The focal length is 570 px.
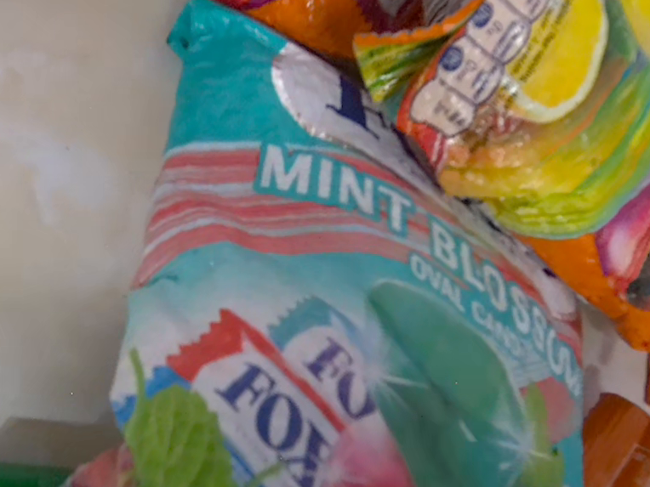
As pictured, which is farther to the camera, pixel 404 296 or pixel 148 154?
pixel 148 154

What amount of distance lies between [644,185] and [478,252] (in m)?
0.036

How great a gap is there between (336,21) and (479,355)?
81 millimetres

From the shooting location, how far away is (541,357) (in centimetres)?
13.3

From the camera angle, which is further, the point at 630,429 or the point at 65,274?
the point at 630,429

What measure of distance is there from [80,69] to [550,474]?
13.2 cm

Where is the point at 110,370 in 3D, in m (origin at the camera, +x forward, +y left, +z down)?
(0.123, 0.049, 0.027)

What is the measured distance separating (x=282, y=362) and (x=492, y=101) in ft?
0.199

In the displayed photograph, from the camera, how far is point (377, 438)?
0.313 ft

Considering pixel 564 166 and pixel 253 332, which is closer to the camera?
pixel 253 332

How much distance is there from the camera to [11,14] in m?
0.121

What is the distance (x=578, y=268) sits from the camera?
0.139 metres

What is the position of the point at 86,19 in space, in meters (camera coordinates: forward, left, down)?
(0.129, 0.057, -0.050)

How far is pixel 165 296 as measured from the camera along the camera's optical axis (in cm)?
9.0

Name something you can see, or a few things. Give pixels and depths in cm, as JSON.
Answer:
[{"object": "teal mint pouch", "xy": [307, 314], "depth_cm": 9.6}]

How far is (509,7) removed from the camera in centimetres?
11.1

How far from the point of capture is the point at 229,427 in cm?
8.3

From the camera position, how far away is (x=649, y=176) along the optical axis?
133mm
